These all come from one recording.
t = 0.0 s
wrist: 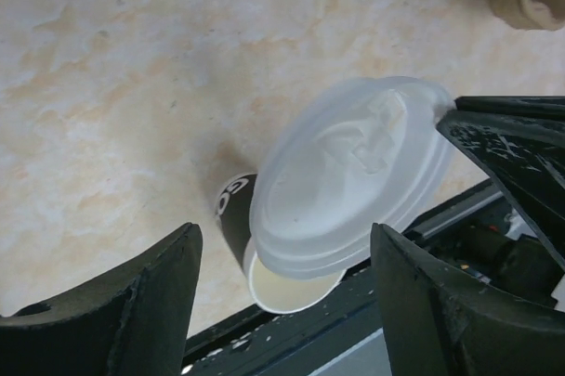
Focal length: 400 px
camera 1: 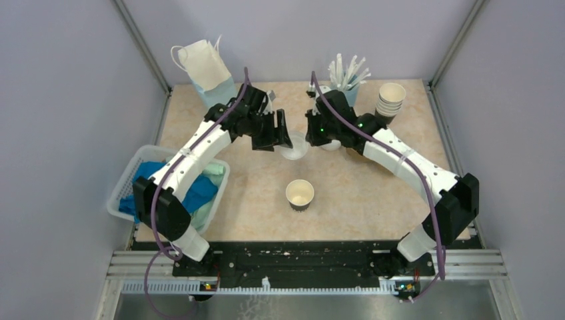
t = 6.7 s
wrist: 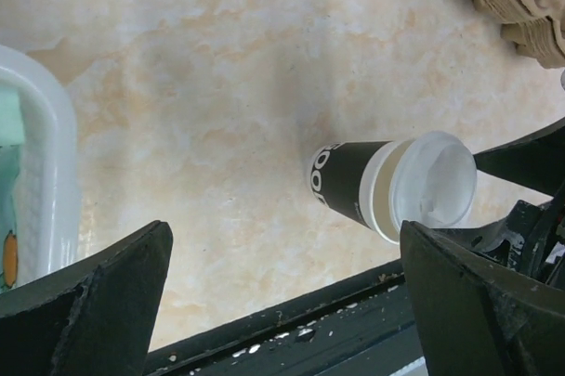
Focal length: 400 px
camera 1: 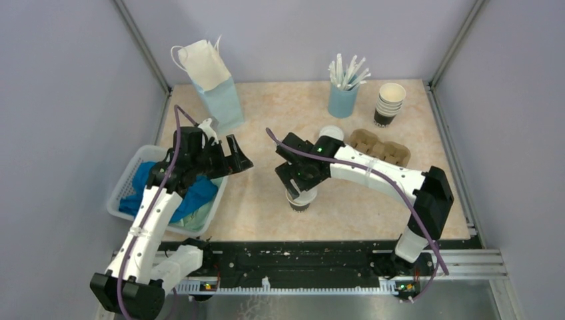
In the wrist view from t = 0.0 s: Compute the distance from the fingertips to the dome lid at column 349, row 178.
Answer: 3.5 cm
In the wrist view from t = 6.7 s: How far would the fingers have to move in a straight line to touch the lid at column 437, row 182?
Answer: 19.0 cm
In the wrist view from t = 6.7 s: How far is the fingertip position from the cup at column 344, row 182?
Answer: 19.4 cm
